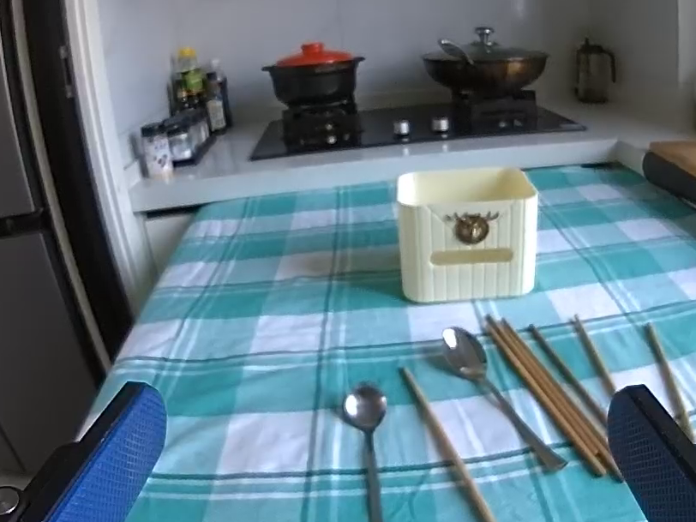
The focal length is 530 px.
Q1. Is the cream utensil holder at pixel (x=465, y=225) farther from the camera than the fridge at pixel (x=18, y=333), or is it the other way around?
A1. the fridge

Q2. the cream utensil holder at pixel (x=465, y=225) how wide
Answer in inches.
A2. 6.1 in

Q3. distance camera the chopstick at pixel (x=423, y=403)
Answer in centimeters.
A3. 46.1 cm

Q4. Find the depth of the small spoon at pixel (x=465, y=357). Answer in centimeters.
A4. 49.9 cm

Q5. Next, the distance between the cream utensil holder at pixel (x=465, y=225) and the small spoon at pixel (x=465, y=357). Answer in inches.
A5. 6.0 in

